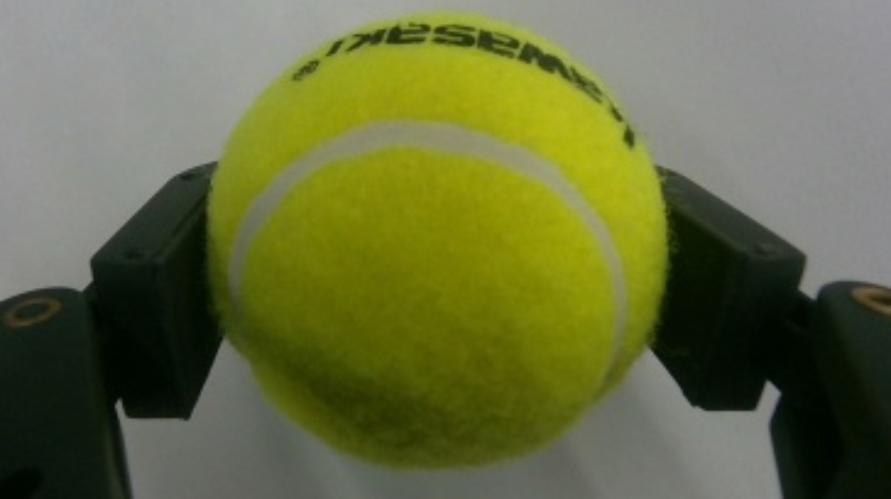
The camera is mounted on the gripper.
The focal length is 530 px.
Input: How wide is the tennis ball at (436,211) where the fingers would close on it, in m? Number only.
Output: 0.062
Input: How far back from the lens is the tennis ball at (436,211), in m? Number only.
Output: 0.063
